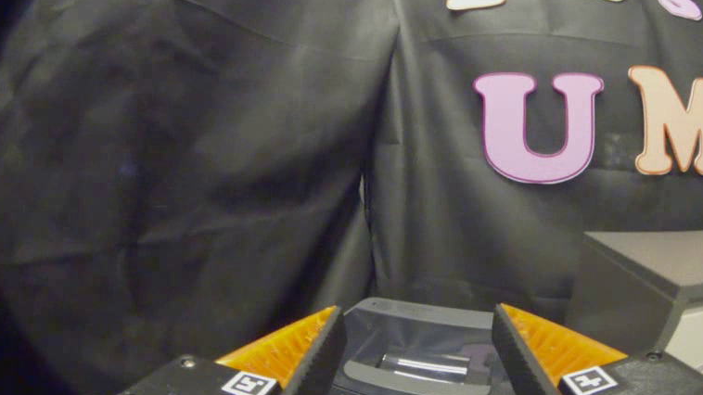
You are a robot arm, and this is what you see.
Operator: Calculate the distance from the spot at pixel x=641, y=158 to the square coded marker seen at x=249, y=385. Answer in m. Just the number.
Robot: 0.755
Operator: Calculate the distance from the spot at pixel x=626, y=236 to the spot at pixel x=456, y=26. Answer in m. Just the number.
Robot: 0.708
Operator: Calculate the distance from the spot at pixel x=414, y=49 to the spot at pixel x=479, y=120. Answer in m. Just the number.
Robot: 0.294
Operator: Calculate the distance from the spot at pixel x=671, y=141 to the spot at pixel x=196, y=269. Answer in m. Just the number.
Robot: 0.972
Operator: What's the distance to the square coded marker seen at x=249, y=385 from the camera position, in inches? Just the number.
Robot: 2.8
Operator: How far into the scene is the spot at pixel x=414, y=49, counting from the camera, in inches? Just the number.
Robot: 28.4
